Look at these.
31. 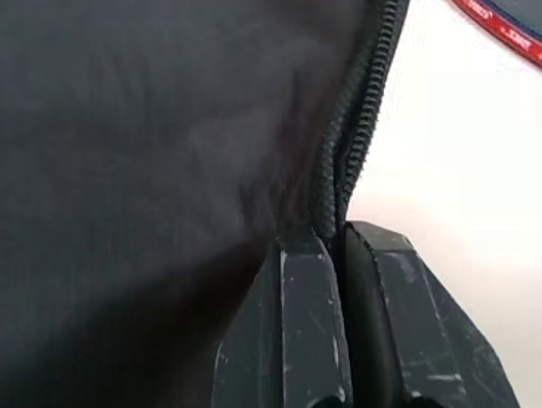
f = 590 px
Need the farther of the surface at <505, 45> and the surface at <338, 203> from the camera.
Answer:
the surface at <505, 45>
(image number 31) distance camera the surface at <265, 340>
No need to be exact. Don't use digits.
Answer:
six centimetres
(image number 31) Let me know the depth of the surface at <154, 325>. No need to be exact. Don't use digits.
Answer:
ten centimetres
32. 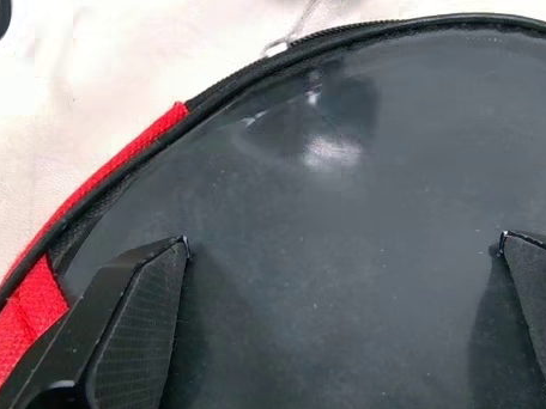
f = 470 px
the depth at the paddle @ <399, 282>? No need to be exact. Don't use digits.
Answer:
ten centimetres
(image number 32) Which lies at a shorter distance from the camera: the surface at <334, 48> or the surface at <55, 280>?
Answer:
the surface at <55, 280>
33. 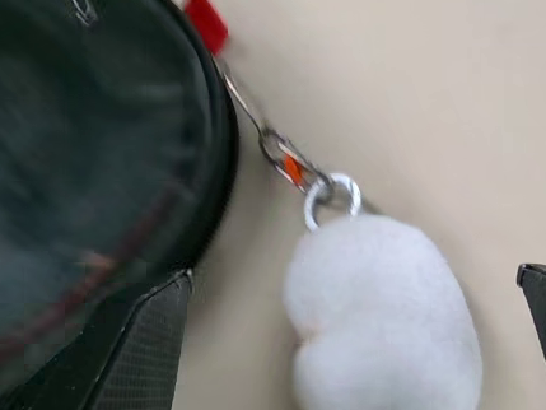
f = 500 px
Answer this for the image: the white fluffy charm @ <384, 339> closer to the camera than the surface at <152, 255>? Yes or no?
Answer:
yes
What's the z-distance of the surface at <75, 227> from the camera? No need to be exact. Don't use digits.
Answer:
fifteen centimetres
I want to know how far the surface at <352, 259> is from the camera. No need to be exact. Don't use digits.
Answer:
thirteen centimetres
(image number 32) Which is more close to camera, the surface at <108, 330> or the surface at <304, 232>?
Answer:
the surface at <108, 330>
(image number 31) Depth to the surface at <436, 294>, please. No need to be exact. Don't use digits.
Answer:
seven centimetres
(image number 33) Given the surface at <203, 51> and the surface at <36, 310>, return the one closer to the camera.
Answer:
the surface at <36, 310>
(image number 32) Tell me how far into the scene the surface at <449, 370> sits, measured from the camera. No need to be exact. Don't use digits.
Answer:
ten centimetres
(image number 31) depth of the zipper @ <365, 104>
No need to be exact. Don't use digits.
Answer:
ten centimetres
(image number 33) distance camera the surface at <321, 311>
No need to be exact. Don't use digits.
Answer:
thirteen centimetres
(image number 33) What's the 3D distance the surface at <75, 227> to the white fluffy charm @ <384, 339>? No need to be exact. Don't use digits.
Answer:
nine centimetres
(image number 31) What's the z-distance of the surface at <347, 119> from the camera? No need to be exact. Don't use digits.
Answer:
ten centimetres
